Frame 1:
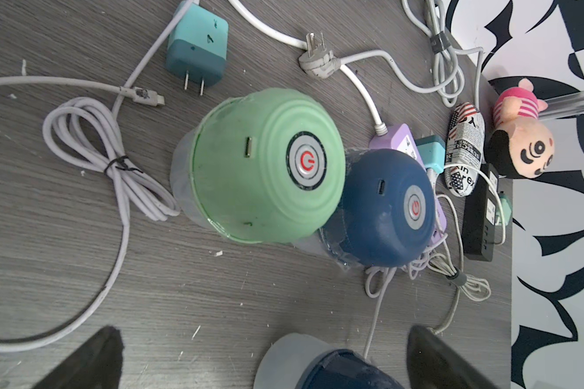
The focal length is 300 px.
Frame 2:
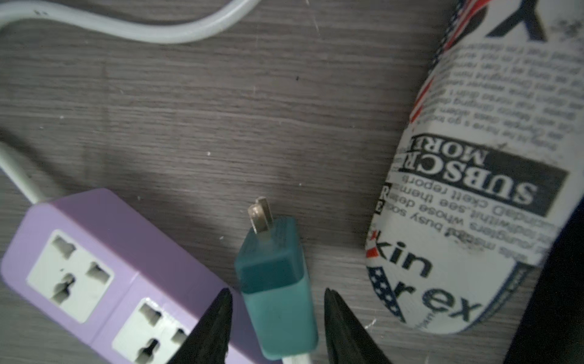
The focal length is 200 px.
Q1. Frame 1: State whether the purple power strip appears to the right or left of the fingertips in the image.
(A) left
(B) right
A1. (B)

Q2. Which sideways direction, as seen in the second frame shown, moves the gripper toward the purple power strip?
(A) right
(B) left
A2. (B)

